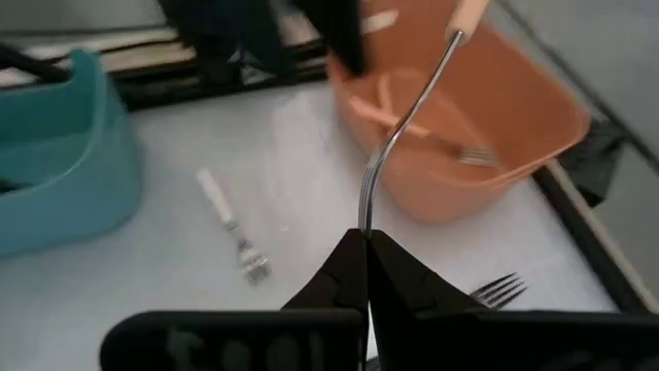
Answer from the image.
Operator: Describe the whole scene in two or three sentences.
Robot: A pale work surface has a teal container at the left and an orange one at the upper right, with a fork inside the orange one. A fork with a white handle lies on the surface between them, and the tines of another fork show at the lower right. In the foreground, black gripper jaws hold a slim metal utensil upright.
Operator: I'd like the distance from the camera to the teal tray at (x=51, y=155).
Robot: roughly 413 mm
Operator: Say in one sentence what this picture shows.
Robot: A black gripper holds a metal utensil with a light-coloured handle above a white surface, with forks and two colourful bins around it.
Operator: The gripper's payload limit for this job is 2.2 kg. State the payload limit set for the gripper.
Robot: The gripper's payload limit is 2.2 kg.
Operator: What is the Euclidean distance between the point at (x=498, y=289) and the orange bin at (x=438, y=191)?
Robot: roughly 124 mm
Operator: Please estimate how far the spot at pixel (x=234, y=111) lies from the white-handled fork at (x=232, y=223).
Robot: roughly 176 mm
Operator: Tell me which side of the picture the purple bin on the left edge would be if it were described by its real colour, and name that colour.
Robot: Left side; it's teal, not purple.
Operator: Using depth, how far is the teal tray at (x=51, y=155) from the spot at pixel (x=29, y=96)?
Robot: roughly 75 mm
